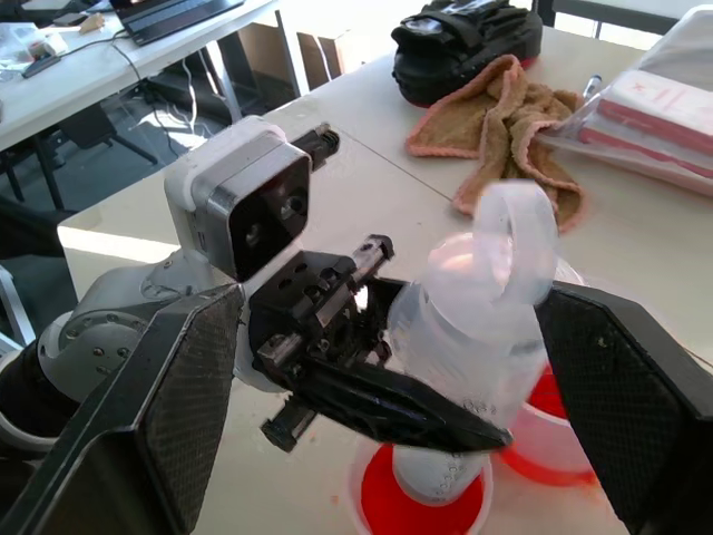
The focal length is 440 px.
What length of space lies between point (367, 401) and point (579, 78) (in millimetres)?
642

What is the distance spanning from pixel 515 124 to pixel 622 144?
10.9 centimetres

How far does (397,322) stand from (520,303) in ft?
0.15

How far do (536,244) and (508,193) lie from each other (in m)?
0.01

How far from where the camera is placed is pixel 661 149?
1.352 ft

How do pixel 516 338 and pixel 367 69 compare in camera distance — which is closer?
pixel 516 338

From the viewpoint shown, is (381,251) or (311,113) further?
(311,113)

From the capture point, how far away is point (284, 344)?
15.7 centimetres

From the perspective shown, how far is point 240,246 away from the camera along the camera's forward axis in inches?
5.68

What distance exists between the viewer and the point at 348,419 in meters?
0.14

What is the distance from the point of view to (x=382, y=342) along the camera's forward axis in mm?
187

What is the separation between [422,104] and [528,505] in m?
0.52

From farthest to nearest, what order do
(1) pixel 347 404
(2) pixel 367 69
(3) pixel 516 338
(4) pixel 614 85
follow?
1. (2) pixel 367 69
2. (4) pixel 614 85
3. (1) pixel 347 404
4. (3) pixel 516 338

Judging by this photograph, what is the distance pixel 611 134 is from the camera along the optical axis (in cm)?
44.4

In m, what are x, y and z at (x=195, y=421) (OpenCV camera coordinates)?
(-0.026, 0.026, 0.072)

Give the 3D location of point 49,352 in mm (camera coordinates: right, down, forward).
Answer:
(-153, 45, 218)

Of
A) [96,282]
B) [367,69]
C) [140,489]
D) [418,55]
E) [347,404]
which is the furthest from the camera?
[367,69]

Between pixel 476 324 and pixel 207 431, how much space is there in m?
0.07

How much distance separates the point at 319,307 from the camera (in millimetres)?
162

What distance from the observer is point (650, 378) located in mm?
63

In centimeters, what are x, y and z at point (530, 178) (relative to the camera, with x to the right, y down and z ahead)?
(18.8, -9.0, 46.1)

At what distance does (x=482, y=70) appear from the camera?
1.916 feet

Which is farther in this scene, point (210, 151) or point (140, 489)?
point (210, 151)
